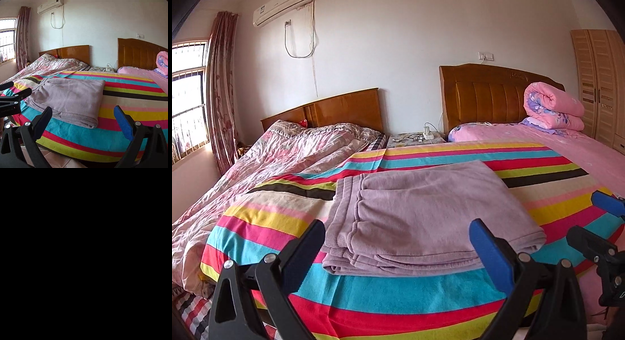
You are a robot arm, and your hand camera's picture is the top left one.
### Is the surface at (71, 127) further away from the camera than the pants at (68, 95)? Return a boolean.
false

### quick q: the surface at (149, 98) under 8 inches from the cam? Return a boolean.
false

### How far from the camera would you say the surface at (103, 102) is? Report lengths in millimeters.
Approximately 300 millimeters.

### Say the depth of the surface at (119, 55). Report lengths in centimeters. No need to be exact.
138 centimeters, roughly.

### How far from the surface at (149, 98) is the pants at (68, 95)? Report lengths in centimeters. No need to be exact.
It's about 37 centimeters.

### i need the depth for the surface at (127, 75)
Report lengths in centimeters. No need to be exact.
Its depth is about 56 centimeters.

